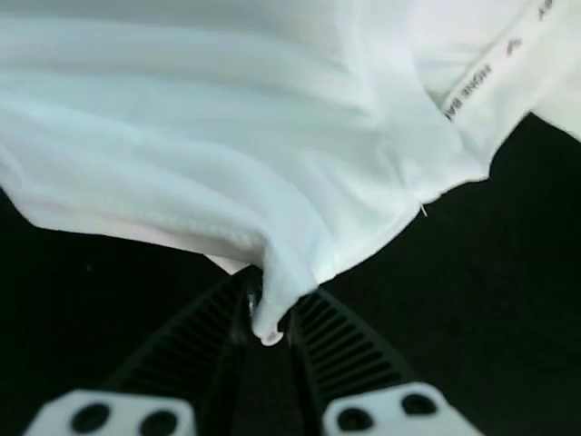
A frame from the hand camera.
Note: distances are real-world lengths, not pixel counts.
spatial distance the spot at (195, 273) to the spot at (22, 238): 0.074 m.
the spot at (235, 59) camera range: 0.155 m.
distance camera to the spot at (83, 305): 0.184 m.
